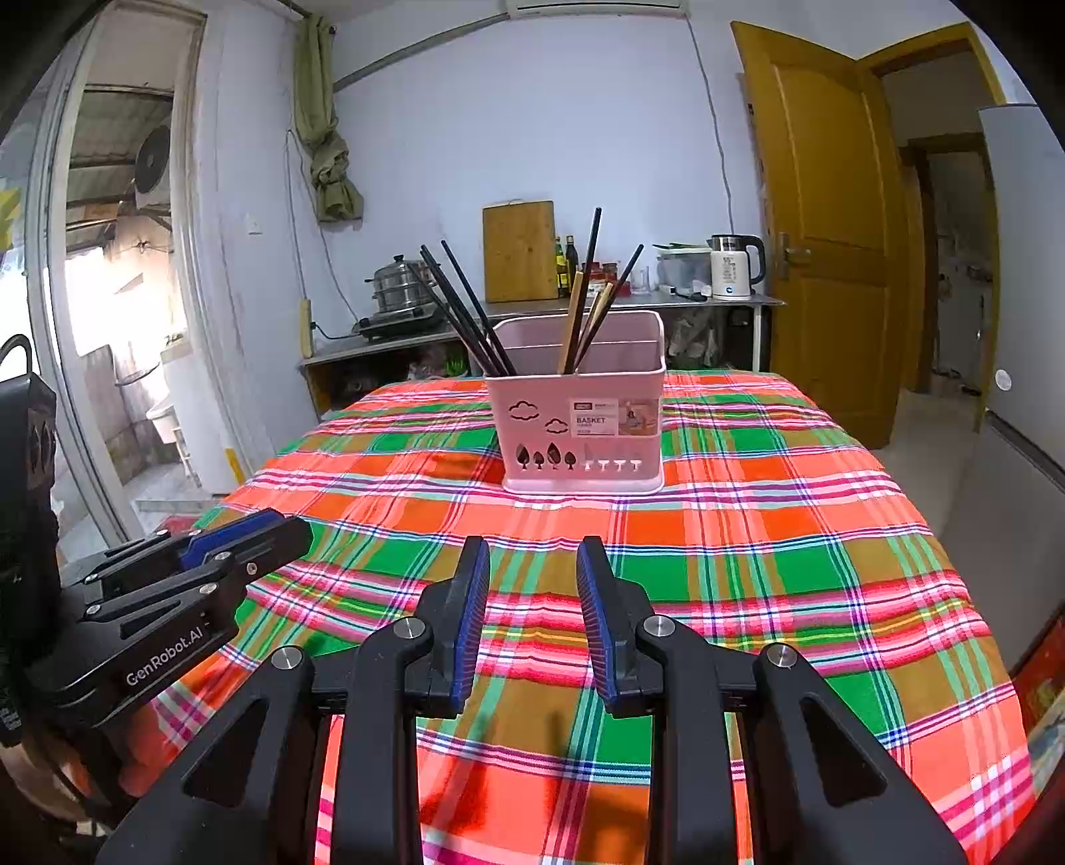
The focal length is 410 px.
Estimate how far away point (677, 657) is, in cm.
6.7
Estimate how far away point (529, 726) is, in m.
0.171
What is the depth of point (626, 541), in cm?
29.1
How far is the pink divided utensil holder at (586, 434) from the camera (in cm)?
33.7
